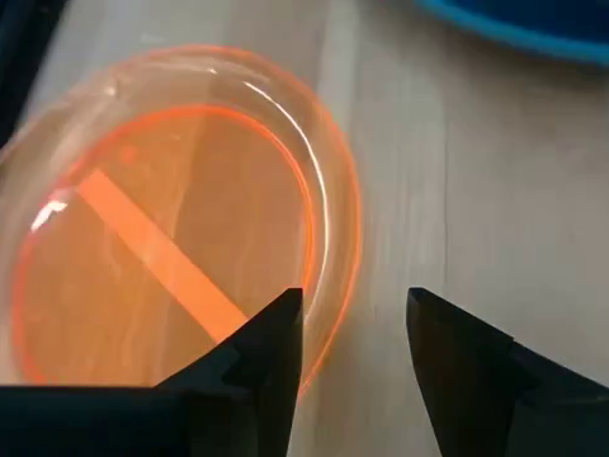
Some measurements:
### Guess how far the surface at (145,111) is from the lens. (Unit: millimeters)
Approx. 176 millimeters

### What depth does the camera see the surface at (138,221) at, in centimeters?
Approx. 15.7 centimeters

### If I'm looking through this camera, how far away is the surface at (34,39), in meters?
Approx. 0.207 meters

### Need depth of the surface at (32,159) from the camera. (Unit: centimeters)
Approx. 18.6 centimeters

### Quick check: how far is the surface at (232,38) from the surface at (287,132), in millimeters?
Approx. 58 millimeters

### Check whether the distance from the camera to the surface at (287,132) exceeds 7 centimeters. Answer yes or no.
Yes

